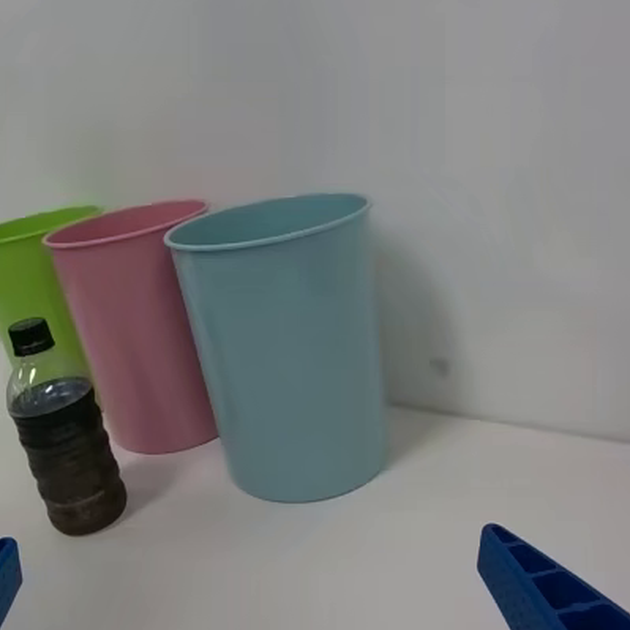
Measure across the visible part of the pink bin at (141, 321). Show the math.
Physical size ≈ 26.2 cm
Edges: (126, 208), (136, 453)
Apparent size = √((136 - 126)² + (453 - 208)²) = 245 px
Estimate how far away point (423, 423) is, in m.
0.590
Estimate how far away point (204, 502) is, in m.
0.538
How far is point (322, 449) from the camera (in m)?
0.491
